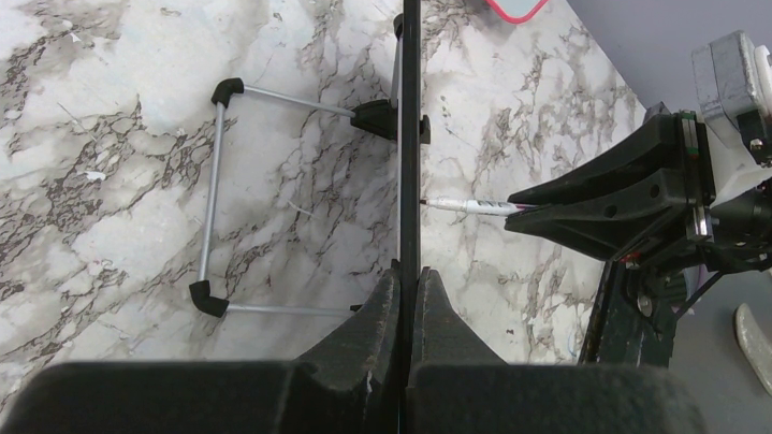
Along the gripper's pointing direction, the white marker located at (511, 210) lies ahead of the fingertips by 13.8cm.
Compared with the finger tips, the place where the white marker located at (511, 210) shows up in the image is higher.
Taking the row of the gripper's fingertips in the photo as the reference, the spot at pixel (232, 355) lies below it.
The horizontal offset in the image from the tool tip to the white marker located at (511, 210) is 6.3cm to the right.
